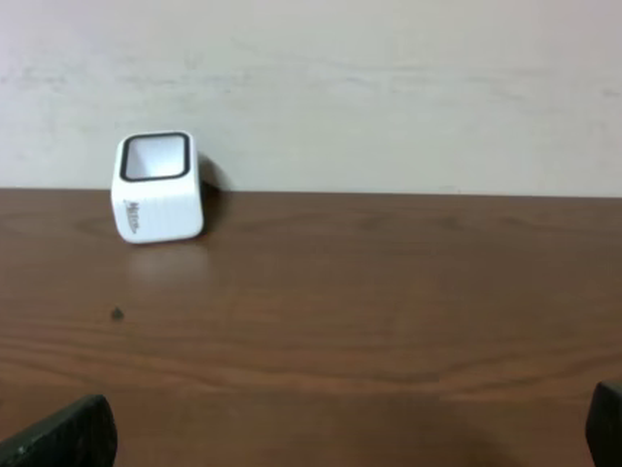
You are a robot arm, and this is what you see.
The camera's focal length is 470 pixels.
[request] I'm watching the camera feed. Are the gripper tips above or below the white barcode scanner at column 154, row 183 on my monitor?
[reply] below
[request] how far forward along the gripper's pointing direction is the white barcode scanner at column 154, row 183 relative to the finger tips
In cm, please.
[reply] 38.7 cm
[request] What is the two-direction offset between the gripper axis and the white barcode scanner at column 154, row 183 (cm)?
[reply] left by 19.1 cm, down by 5.5 cm
